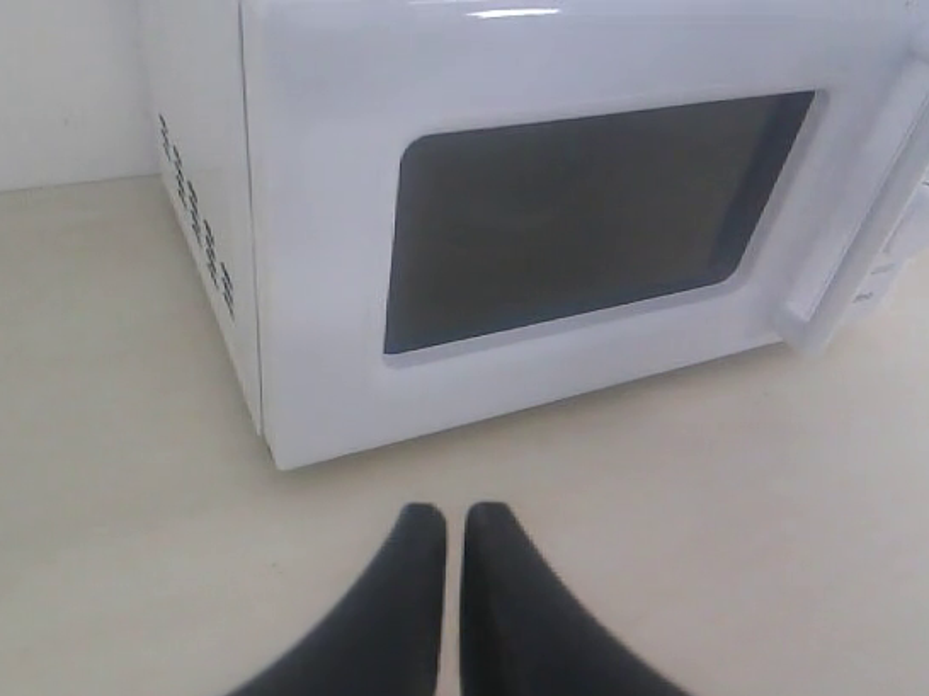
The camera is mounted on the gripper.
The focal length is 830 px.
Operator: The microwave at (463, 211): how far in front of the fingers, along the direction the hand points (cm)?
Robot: About 25.7 cm.
